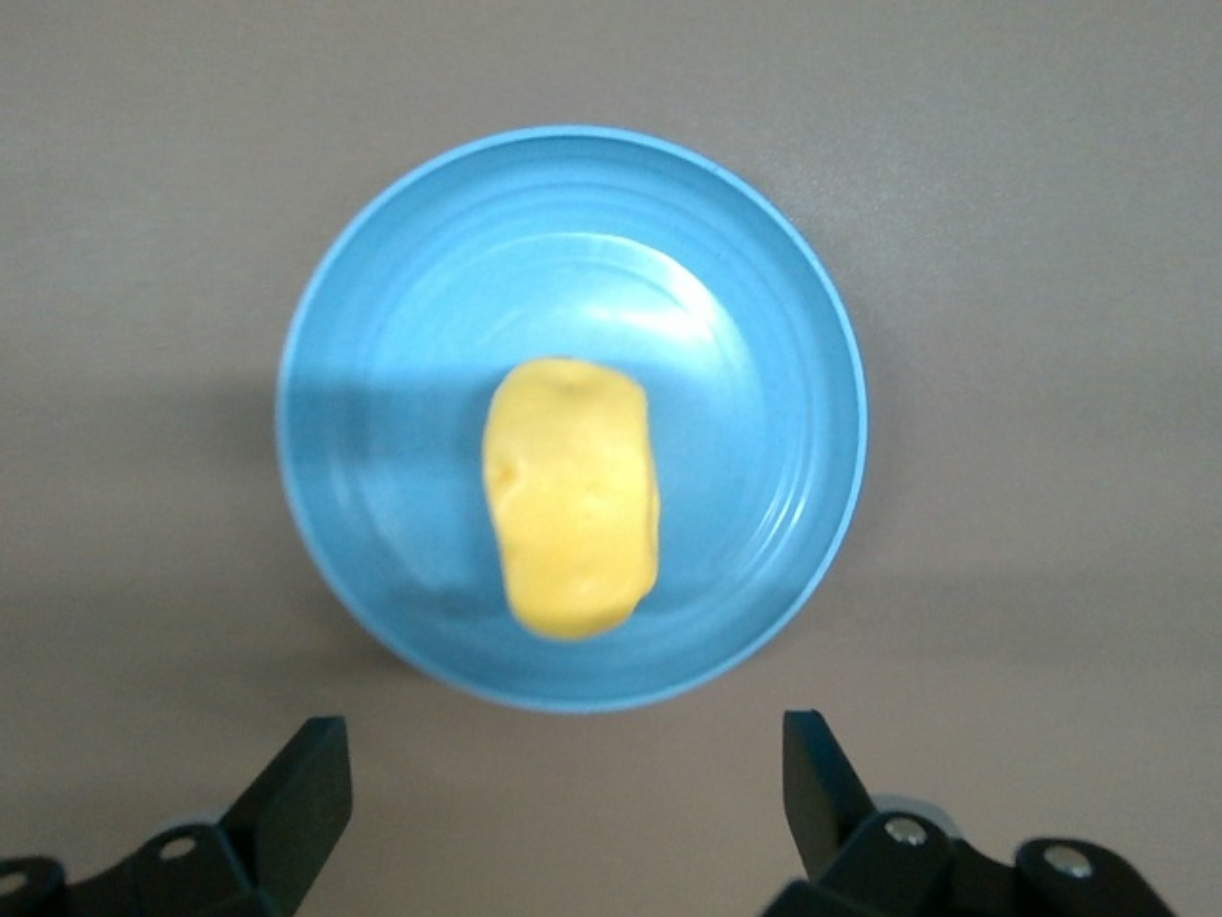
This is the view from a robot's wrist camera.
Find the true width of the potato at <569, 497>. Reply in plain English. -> The width across the potato at <569, 497> works out to 5.2 centimeters.
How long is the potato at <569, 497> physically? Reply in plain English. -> Taking its longest dimension, the potato at <569, 497> measures about 8.8 centimeters.
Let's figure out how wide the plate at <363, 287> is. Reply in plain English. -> Edge to edge, the plate at <363, 287> spans 19.5 centimeters.
